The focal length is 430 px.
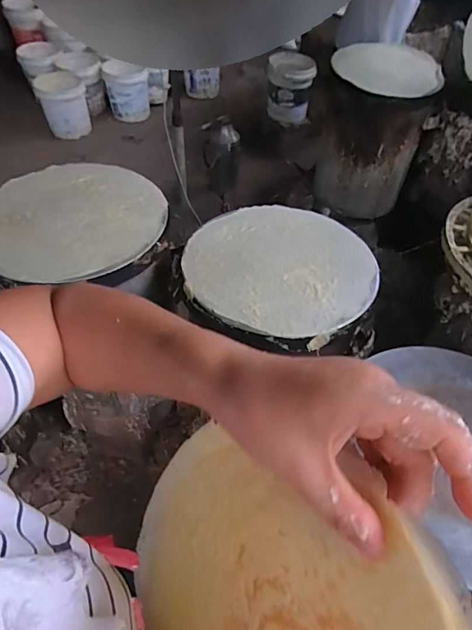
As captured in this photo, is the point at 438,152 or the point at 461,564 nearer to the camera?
the point at 461,564

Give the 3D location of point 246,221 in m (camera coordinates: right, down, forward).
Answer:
(0.026, -0.186, 0.925)

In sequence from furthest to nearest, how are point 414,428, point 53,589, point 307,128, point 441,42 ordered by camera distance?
point 307,128
point 441,42
point 53,589
point 414,428

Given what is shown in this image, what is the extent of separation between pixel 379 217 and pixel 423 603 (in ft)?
5.838

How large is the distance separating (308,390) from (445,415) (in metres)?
0.056

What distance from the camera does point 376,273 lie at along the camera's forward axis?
815 millimetres

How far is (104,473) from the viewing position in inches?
54.24

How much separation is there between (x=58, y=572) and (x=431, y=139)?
1760 mm

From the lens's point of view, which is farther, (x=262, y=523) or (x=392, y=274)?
(x=392, y=274)

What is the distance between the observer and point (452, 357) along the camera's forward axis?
0.691 metres

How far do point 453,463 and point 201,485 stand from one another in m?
0.212

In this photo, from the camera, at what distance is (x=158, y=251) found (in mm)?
876

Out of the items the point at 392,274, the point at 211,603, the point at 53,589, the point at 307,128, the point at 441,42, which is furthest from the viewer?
the point at 307,128

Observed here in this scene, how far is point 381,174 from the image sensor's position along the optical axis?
5.375 feet

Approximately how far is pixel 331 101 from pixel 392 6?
327mm

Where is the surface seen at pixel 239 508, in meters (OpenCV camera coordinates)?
(0.003, 0.131, 0.274)

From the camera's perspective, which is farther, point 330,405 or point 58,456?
point 58,456

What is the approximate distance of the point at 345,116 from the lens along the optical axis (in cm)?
155.9

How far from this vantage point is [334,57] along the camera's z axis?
1.537 m

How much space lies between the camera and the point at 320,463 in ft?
0.581

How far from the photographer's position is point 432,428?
0.526 ft

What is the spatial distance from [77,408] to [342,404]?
1117mm

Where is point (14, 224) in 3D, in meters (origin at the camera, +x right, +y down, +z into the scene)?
(-0.424, -0.165, 0.902)
